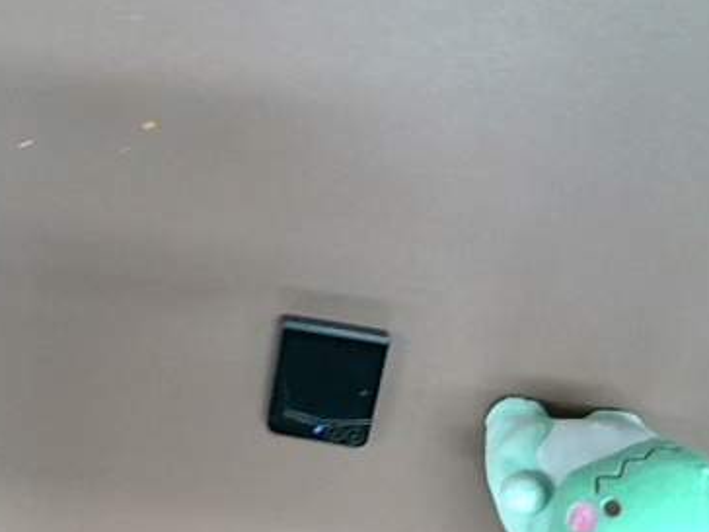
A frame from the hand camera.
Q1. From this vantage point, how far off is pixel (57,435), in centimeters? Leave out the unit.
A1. 51.2

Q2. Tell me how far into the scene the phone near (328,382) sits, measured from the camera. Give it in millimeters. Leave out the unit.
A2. 503

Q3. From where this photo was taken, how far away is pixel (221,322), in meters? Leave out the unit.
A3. 0.496

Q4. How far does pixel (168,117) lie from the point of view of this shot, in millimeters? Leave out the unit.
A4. 459

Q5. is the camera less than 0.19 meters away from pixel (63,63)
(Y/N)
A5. N

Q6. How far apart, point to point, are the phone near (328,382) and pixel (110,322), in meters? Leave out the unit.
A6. 0.152

